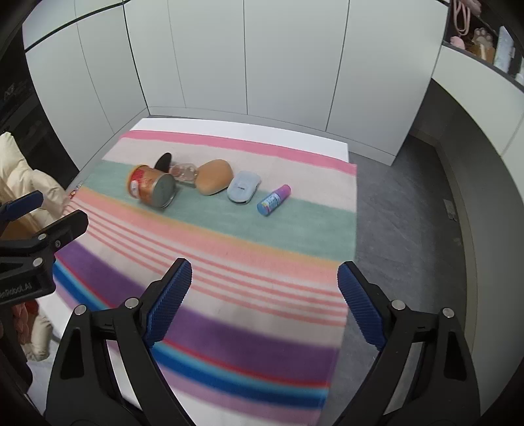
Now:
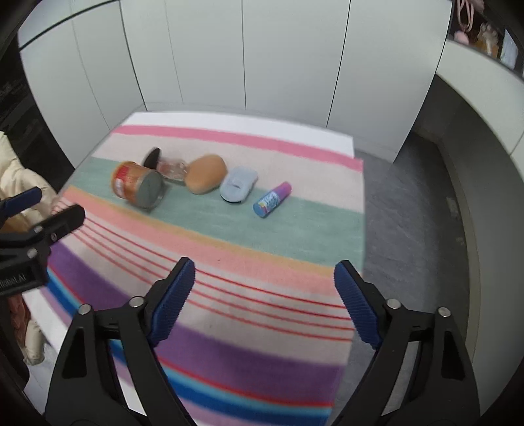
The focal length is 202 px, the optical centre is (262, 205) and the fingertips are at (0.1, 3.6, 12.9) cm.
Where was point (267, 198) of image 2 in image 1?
[270, 198]
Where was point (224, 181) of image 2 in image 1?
[231, 183]
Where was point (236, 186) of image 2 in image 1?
[242, 188]
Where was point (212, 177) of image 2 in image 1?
[220, 180]
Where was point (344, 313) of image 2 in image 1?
[339, 300]
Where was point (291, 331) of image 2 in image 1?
[290, 316]
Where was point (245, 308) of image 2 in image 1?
[249, 295]
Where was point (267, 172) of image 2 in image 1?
[268, 175]
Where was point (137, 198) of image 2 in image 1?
[152, 199]
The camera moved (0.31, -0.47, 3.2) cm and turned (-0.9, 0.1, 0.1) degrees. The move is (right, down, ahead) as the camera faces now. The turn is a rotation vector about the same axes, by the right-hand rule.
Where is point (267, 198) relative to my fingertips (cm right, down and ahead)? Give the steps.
Same point in image 1: (270, 198)
Lens distortion: small
Without the rotation = (270, 198) rotated by (0.9, -0.1, -0.1) degrees = (270, 195)
Parallax in x = 270 - 267 = 3 px, too small to triangulate
Depth: about 24.4 cm
Right of the camera = (x - centre x) * depth / focal length = (267 - 262) * 24.4 / 202 = 0.6 cm
Down from the camera = (y - centre y) * depth / focal length = (198 - 205) * 24.4 / 202 = -0.8 cm
From the fingertips = (right, down, depth) - fingertips = (0.6, -0.8, 24.4) - (0.1, 3.6, 12.9) = (0.5, -4.4, 11.5) cm
Between the fingers? no
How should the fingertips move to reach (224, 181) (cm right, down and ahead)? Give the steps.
Same point in image 1: (231, 183)
Lens distortion: small
Without the rotation = (231, 183) rotated by (0.9, -0.1, -0.1) degrees = (231, 180)
Parallax in x = 231 - 224 = 7 px, too small to triangulate
Depth: about 26.8 cm
Right of the camera = (x - centre x) * depth / focal length = (224 - 262) * 26.8 / 202 = -5.0 cm
Down from the camera = (y - centre y) * depth / focal length = (181 - 205) * 26.8 / 202 = -3.2 cm
From the fingertips = (right, down, depth) - fingertips = (-5.0, -3.2, 26.8) - (0.1, 3.6, 12.9) = (-5.1, -6.8, 13.9) cm
Between the fingers? no
